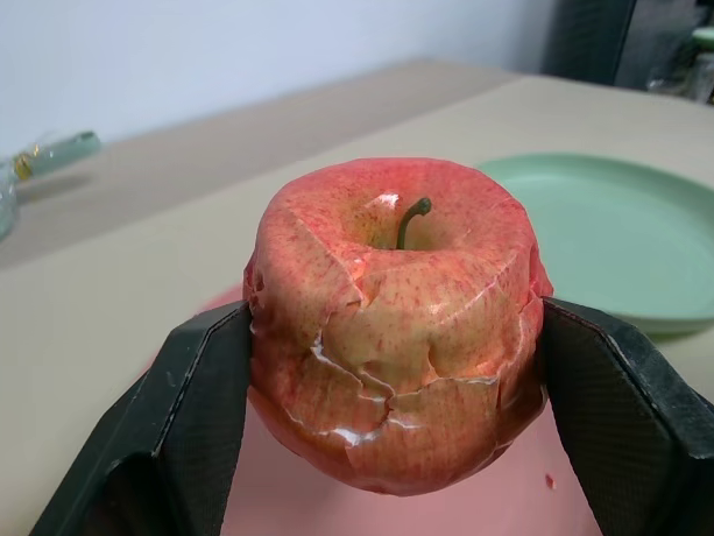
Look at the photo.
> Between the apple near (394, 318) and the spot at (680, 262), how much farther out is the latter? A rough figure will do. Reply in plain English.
The additional distance from the camera to the spot at (680, 262), beyond the apple near (394, 318), is 0.20 meters.
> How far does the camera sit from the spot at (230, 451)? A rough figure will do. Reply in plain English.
The spot at (230, 451) sits 0.08 meters from the camera.
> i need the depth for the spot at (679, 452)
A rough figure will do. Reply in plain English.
The spot at (679, 452) appears at a camera distance of 0.06 meters.
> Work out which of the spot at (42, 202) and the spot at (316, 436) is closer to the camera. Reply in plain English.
For the spot at (42, 202) versus the spot at (316, 436), closer to the camera is the spot at (316, 436).
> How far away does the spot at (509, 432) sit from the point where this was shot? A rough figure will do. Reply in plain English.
The depth of the spot at (509, 432) is 0.08 meters.
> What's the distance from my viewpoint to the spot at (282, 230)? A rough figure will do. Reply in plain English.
The spot at (282, 230) appears at a camera distance of 0.09 meters.
